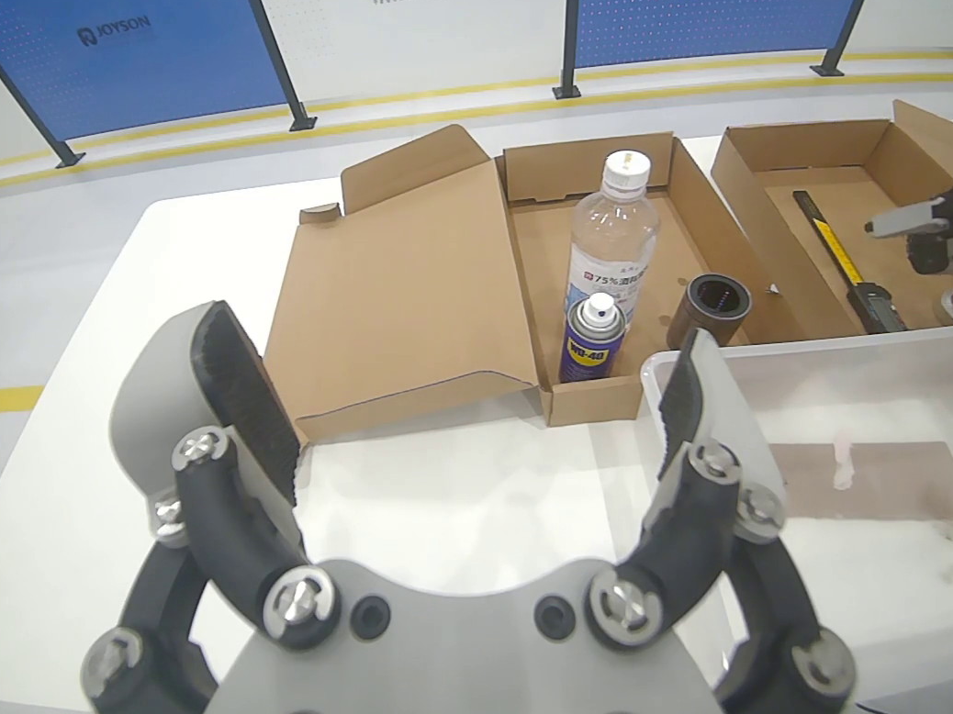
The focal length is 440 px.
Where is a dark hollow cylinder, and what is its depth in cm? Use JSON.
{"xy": [708, 315], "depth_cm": 34.9}
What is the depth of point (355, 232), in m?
0.53
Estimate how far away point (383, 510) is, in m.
0.35
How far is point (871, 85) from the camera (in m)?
2.18
